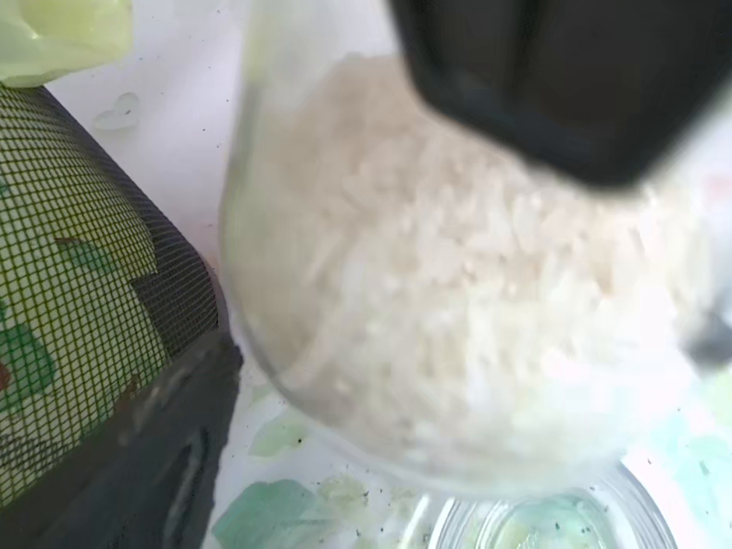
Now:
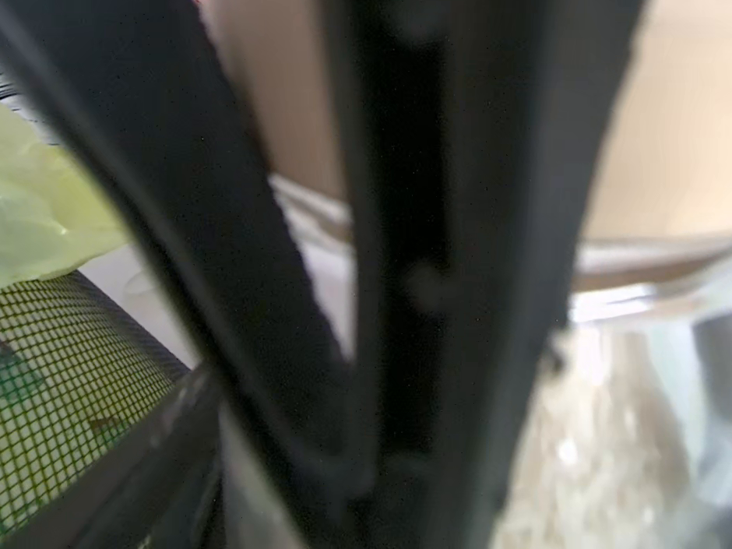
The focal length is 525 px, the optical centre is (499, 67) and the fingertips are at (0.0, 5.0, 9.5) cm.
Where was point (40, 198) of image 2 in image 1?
out of view
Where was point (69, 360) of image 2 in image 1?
[35, 173]
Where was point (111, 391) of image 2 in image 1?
[78, 212]
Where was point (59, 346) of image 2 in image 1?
[25, 157]
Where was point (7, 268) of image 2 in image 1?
out of view
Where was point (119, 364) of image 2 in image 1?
[87, 187]
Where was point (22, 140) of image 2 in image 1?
out of view
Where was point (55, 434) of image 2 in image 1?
[19, 242]
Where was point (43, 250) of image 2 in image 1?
[12, 51]
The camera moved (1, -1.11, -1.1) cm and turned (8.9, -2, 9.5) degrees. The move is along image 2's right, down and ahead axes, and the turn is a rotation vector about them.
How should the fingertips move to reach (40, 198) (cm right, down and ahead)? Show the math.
In image 1: out of view, so can't triangulate
Depth ~ 15.5 cm
Right of the camera ~ -13.6 cm
Down from the camera ~ 3.6 cm
Offset = (right, down, depth) - fingertips = (-13.6, 3.6, 15.5) - (0.0, 5.0, 9.5) = (-13.6, -1.4, 6.0) cm
Between the fingers? no
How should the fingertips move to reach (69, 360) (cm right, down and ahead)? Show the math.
In image 1: (35, 173)
Lens distortion: small, but non-square pixels can throw off triangulation
Depth ~ 19.2 cm
Right of the camera ~ -15.7 cm
Down from the camera ~ 10.1 cm
Offset = (right, down, depth) - fingertips = (-15.7, 10.1, 19.2) - (0.0, 5.0, 9.5) = (-15.7, 5.1, 9.7) cm
Between the fingers? no
